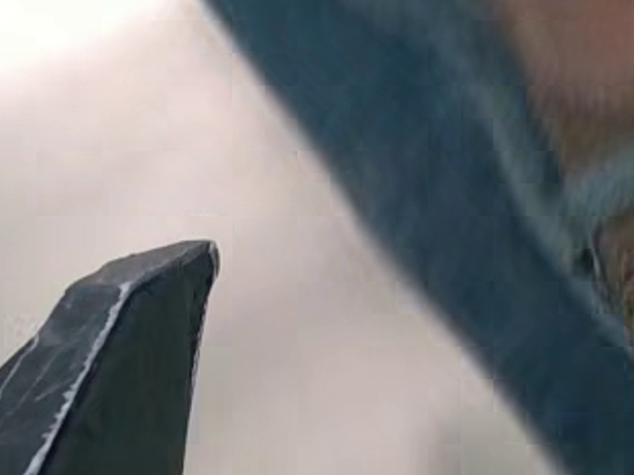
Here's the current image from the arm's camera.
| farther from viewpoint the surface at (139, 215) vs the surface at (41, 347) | The surface at (139, 215). |
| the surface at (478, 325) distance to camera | 17 centimeters. |
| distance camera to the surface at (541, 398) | 15 centimeters. |
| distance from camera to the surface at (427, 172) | 19 centimeters. |
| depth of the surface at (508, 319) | 16 centimeters. |
